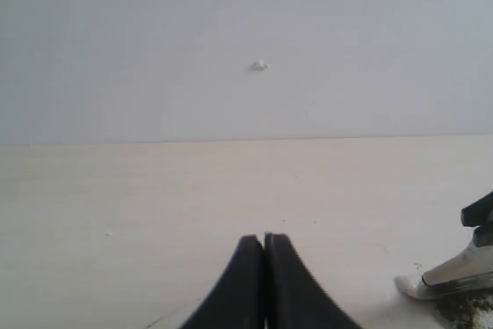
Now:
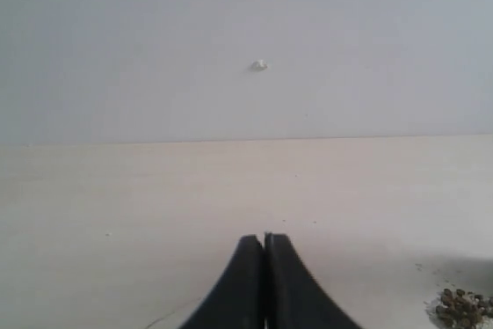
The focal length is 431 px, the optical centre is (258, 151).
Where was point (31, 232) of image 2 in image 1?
[31, 234]
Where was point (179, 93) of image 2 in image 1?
[178, 94]
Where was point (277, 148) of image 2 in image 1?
[276, 148]
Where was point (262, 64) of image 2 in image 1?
[262, 64]
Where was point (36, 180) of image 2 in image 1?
[36, 182]
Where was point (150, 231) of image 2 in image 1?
[150, 232]
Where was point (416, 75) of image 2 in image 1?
[414, 74]
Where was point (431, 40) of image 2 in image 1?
[429, 38]
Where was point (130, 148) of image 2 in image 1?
[129, 149]
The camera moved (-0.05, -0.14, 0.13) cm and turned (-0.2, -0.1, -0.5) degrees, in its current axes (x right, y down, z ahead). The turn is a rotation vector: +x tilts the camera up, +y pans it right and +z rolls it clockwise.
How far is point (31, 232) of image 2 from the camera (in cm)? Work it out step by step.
Match in image 1: (31, 234)
Lens distortion: small
Without the rotation = (31, 234) rotated by (0.2, 0.1, 0.5) degrees = (31, 230)
Disparity in y = 230 - 232 = -2 px, too small to triangulate
Depth ≈ 47.1 cm
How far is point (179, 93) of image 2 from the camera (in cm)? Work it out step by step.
Match in image 1: (178, 94)
Lens distortion: small
Without the rotation = (178, 94) rotated by (0.2, 0.1, 0.5) degrees = (179, 92)
Disparity in y = 92 - 93 = -1 px, too small to triangulate
Depth ≈ 65.2 cm
